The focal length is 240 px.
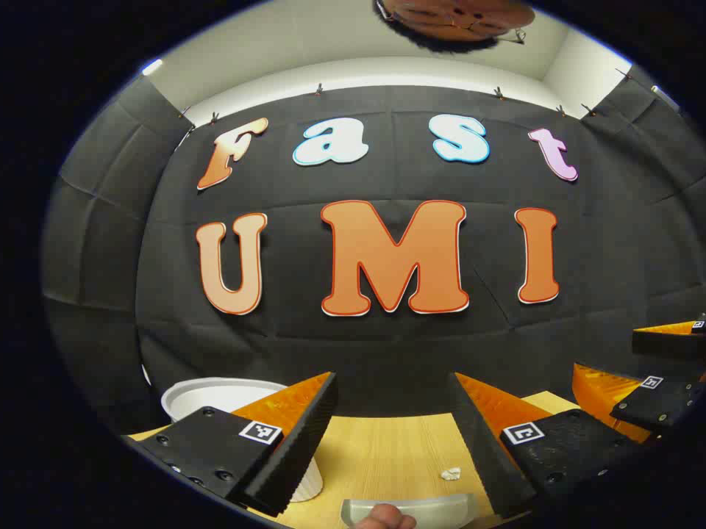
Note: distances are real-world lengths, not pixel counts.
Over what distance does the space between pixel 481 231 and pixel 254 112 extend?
3.085ft

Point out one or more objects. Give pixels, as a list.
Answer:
- white garbage bin (215, 393)
- grey dustpan (428, 508)
- wooden desktop (392, 448)

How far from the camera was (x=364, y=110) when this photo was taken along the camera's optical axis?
602 mm

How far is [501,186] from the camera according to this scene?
52.9cm

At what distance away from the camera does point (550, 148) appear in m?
0.50

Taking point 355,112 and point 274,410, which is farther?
point 355,112

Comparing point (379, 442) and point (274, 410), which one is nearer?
point (274, 410)

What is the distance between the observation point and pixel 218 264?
1.985 feet

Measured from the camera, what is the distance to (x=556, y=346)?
44.3 centimetres

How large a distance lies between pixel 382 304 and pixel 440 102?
2.508ft

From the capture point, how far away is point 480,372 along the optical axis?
474 millimetres

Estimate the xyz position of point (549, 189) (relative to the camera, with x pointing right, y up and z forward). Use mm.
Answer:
(589, 274, 498)

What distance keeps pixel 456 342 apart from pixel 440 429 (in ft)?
0.87

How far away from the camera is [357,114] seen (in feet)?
1.98

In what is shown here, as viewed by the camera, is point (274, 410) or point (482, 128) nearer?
point (274, 410)

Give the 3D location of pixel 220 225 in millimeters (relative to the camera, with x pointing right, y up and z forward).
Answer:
(-402, 129, 617)

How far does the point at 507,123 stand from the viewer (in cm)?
53.5

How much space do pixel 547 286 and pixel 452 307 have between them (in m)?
0.30
